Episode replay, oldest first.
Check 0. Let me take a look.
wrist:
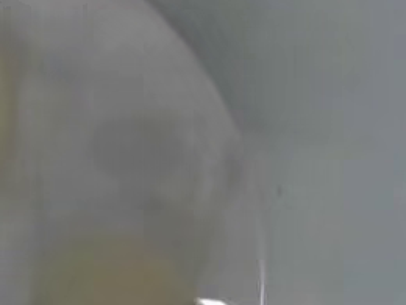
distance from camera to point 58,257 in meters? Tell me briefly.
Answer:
Close to 0.220 m.
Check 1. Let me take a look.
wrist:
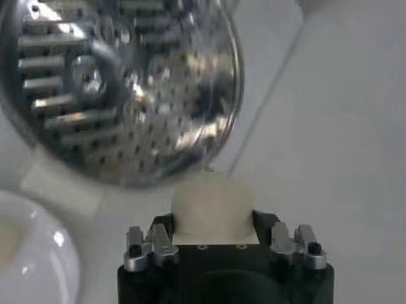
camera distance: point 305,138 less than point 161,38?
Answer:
nope
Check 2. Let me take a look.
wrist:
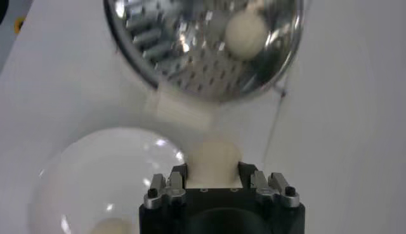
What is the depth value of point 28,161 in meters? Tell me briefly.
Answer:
Estimated at 0.372 m.
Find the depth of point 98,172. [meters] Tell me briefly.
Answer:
Somewhere near 0.412 m.
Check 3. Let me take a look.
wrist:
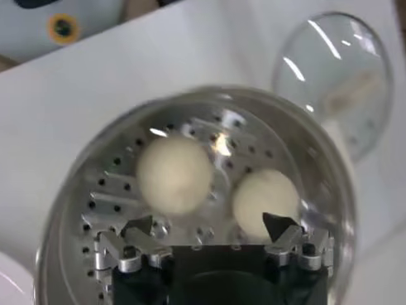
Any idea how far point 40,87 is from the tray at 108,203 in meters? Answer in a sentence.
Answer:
I get 0.216 m.
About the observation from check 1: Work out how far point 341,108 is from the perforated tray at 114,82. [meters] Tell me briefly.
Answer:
About 0.441 m apart.
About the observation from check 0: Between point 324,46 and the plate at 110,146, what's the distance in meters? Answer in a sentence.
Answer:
It comes to 0.133 m.
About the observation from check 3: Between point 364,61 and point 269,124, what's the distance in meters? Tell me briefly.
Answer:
Somewhere around 0.379 m.
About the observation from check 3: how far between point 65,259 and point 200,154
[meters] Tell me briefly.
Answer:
About 0.160 m apart.
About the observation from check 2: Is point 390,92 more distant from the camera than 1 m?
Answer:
nope
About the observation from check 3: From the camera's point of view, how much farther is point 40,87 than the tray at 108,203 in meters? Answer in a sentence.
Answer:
Point 40,87 is farther by 0.102 m.
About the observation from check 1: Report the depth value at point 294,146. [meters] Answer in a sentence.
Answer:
Point 294,146 sits about 0.580 m away.
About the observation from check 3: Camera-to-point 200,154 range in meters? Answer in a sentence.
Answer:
Point 200,154 sits about 0.258 m away.
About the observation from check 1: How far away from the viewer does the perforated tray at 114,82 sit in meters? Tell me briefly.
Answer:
Close to 0.363 m.
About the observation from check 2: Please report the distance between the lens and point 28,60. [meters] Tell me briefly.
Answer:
Looks like 0.370 m.
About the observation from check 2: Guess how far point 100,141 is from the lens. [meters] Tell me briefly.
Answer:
0.399 m from the camera.
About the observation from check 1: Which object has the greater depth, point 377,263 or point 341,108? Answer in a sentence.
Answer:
That would be point 341,108.
